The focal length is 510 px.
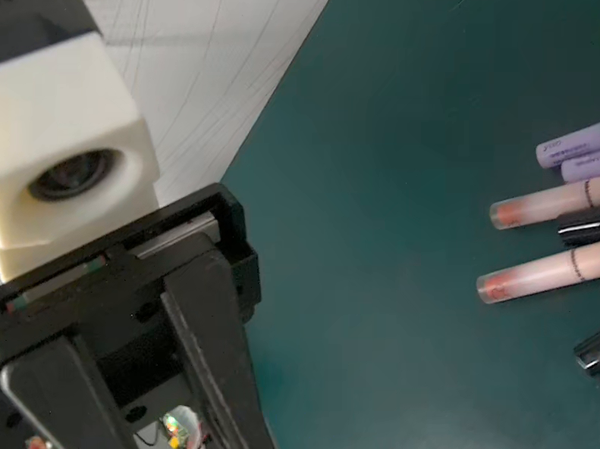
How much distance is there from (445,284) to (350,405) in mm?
120

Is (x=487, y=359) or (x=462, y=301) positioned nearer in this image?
(x=487, y=359)

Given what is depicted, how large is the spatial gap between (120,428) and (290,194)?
1.611ft

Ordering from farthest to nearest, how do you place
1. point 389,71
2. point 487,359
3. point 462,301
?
point 389,71 > point 462,301 > point 487,359

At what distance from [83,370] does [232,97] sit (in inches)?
26.18

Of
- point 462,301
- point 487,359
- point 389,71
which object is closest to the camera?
point 487,359

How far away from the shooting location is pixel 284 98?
69.7cm

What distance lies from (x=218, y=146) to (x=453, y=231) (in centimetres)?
46.3

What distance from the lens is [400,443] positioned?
0.382 metres

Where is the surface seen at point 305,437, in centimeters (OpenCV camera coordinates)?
(0.2, 17.2, 44.6)

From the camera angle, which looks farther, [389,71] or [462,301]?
[389,71]

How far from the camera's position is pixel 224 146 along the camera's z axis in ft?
2.598

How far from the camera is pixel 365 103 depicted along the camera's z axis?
0.563m

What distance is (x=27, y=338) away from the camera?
0.126 meters

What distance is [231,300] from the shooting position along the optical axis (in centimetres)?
14.0

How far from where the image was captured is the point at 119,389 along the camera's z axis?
0.502 ft

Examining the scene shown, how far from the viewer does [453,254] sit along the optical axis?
1.345ft

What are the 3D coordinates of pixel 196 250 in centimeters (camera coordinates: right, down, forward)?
(-2.9, 0.7, 14.1)

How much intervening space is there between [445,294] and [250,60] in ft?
1.523

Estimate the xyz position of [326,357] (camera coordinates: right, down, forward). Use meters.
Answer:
(0.021, 0.111, 0.465)

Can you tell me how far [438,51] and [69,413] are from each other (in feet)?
1.560

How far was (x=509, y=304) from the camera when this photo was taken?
36.4cm
